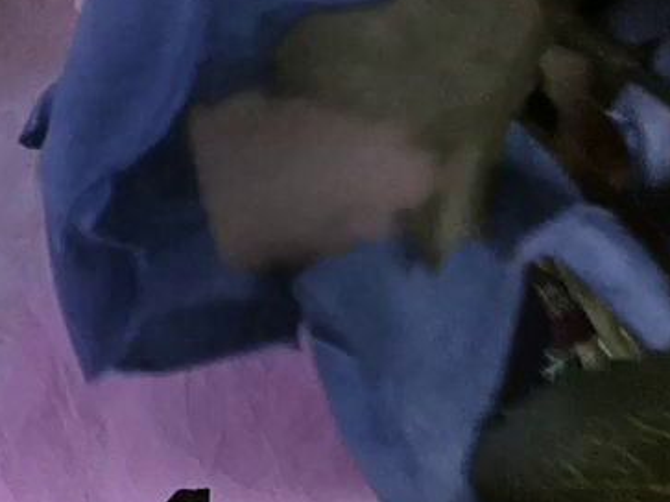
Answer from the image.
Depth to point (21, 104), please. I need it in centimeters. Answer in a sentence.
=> Point (21, 104) has a depth from the camera of 15.3 centimeters.
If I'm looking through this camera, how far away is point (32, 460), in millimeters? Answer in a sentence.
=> Measured from the camera, point (32, 460) is 147 millimeters away.
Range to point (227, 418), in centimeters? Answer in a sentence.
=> From where the picture was taken, point (227, 418) is about 13.8 centimeters away.
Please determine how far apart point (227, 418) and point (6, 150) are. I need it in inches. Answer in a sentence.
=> The straight-line distance between point (227, 418) and point (6, 150) is 3.5 inches.
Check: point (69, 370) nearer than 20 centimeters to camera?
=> yes
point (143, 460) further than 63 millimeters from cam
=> yes
